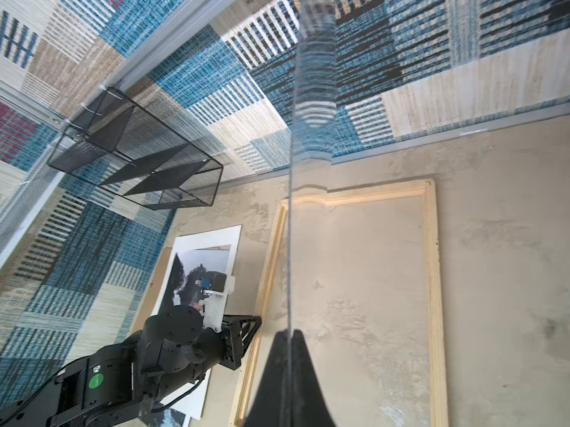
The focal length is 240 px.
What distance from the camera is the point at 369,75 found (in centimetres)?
41.4

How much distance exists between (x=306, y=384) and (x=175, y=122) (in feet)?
2.301

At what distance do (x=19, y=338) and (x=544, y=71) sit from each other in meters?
1.234

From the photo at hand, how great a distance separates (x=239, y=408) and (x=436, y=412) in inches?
12.98

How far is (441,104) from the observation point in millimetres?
420

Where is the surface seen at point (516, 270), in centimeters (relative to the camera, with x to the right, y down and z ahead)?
(30.6, 7.1, 31.2)

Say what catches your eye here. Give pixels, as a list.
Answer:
- clear pane (314, 74)

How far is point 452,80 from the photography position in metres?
0.384

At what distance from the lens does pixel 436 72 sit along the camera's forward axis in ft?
1.247

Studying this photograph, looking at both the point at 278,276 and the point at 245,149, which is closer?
the point at 278,276

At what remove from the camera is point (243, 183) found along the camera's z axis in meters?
0.765

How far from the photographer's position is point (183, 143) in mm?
614

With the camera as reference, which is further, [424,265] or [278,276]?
[278,276]

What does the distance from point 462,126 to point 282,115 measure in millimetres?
356

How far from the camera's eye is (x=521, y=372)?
0.275 m

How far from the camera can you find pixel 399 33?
13.73 inches

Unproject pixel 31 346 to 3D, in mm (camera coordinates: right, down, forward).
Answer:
(-692, 338, 664)

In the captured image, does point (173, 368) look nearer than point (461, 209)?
Yes
